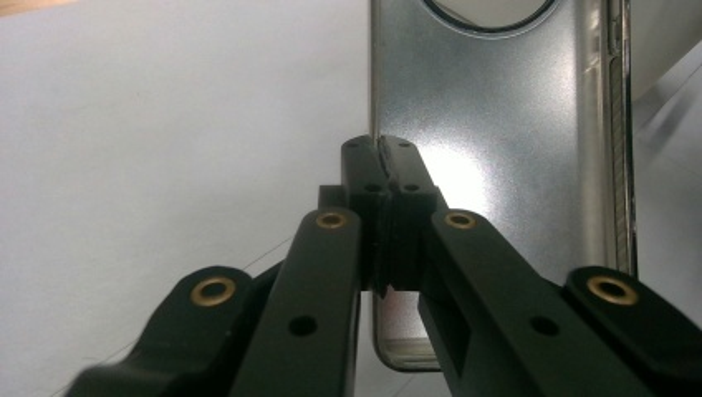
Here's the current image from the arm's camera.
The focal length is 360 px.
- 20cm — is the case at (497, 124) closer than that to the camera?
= yes
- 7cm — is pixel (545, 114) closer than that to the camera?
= no
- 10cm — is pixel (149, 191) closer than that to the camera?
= no
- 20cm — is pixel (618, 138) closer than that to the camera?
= yes
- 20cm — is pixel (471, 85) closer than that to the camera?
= yes
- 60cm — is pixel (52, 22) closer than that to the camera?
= yes
